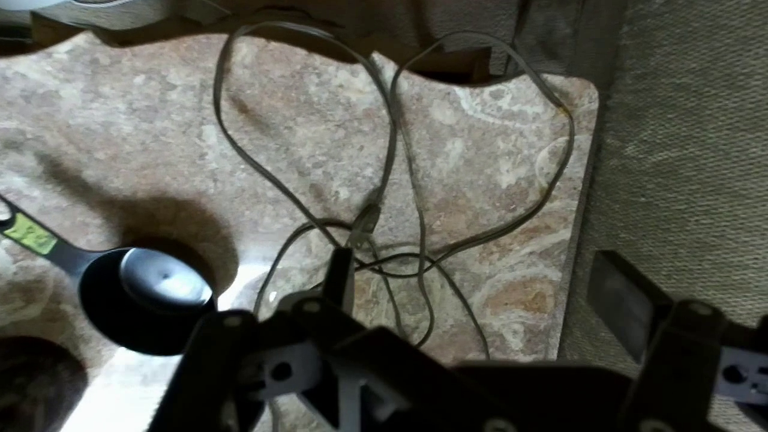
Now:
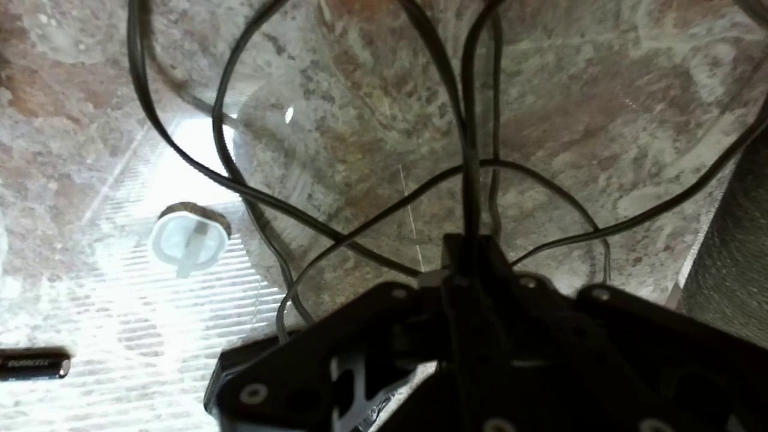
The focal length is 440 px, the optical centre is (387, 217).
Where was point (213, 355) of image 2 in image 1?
out of view
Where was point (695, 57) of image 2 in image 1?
[504, 328]
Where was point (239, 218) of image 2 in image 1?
hidden
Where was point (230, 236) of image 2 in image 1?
hidden
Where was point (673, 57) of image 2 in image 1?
[494, 327]
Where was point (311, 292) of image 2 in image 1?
out of view
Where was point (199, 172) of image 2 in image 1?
hidden
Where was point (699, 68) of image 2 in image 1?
[508, 333]
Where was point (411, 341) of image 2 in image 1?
on the gripper
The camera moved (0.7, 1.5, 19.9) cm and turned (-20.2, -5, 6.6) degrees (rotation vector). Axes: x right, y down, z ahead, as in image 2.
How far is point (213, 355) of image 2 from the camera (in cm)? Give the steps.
Match in image 1: out of view, so can't triangulate
Depth by eye: about 29.2 cm
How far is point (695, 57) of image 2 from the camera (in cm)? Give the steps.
Match in image 1: (504, 328)
Lens distortion: small
With the camera's turn undone = (504, 328) rotated by (20.2, 5, -6.6) degrees = (547, 155)
Parallax in x = 547 - 695 = -148 px
Pixels from centre = 547 - 387 = 160 px
Depth = (focal length * move right - pixels from centre * move ahead) / parallax = (440 * 0.7 - 160 * 19.9) / (-148) = (308 - 3184) / (-148) = -2876 / (-148) = 19.4 cm
